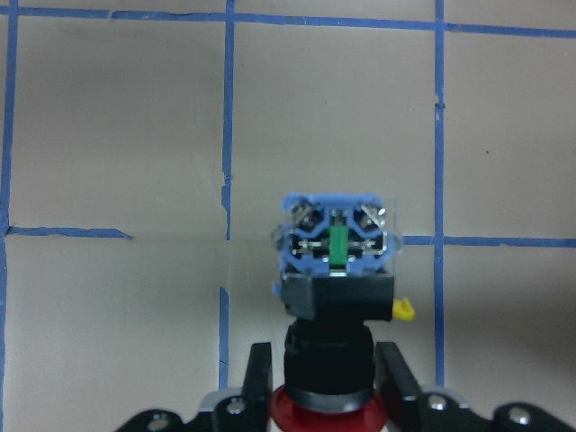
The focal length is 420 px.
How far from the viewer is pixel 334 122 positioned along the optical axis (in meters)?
0.471

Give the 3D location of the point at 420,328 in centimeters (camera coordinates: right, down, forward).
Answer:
(14.4, 12.7, 46.6)

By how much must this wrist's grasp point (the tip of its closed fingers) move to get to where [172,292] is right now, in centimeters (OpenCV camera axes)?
(-14.3, 2.6, 29.5)

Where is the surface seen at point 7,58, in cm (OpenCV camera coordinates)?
(-31.4, -17.4, 45.7)

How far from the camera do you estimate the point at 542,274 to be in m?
0.476

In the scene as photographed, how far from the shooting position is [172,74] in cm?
46.5

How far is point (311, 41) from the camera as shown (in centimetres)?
47.4

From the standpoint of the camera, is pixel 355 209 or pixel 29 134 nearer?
pixel 355 209

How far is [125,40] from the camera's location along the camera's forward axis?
0.464 m

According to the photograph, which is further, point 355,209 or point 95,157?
point 95,157

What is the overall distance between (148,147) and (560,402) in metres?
0.547

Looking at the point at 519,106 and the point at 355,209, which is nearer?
the point at 355,209

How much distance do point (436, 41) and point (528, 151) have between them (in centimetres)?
16.6

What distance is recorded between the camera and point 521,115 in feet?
1.581

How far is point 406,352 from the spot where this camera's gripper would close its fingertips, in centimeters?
33.9

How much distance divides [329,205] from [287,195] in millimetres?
328

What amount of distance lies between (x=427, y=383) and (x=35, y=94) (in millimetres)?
541

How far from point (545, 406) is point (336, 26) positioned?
0.494m

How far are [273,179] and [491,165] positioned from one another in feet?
0.825

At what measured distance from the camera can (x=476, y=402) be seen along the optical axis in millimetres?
466

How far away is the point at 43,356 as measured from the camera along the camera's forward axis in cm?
44.7

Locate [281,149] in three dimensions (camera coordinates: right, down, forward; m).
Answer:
(-0.012, -0.073, 0.467)

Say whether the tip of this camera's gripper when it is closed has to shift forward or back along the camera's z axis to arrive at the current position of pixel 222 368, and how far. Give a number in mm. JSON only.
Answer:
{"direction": "forward", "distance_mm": 294}

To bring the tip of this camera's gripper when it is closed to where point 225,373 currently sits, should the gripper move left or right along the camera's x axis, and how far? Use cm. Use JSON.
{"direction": "left", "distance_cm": 8.4}

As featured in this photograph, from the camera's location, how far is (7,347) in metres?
0.446
